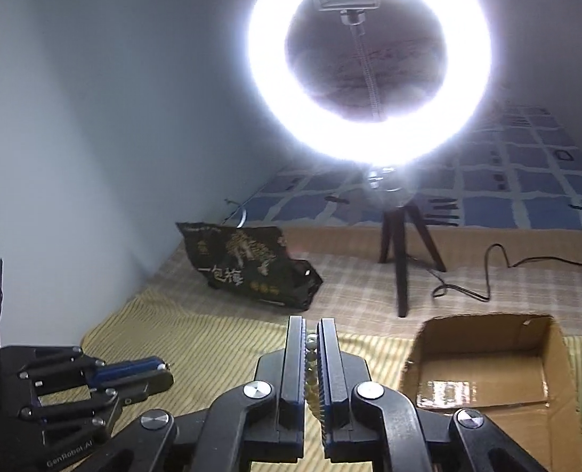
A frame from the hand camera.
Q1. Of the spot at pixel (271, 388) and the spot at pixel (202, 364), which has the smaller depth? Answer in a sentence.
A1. I'd say the spot at pixel (271, 388).

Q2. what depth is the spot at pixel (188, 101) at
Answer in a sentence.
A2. The depth is 768 millimeters.

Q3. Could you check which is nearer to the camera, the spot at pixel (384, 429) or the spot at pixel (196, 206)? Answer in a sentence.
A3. The spot at pixel (384, 429) is nearer the lens.

